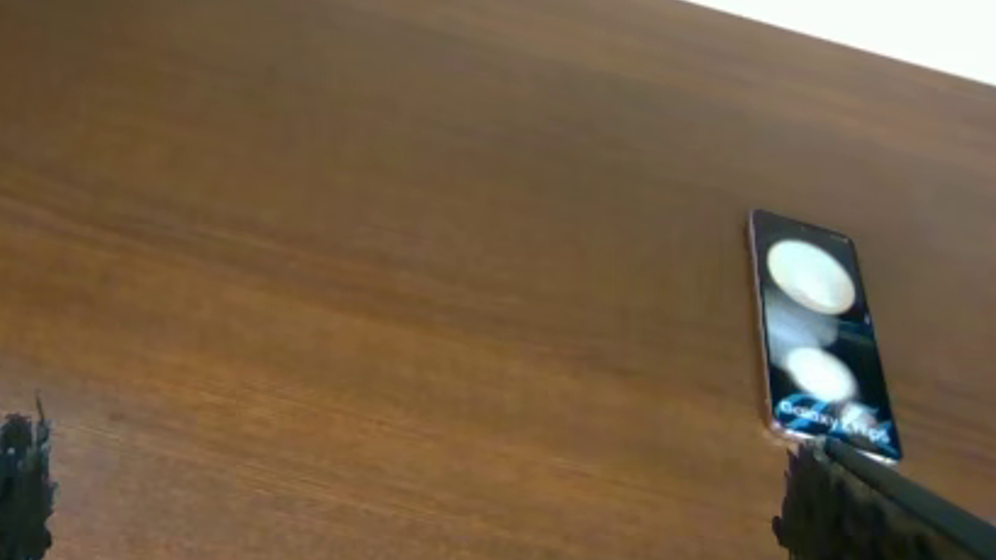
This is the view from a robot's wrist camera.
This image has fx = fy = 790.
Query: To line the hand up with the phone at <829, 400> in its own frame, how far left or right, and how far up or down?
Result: 214 mm right; 214 mm down
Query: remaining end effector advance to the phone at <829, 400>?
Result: 263 mm
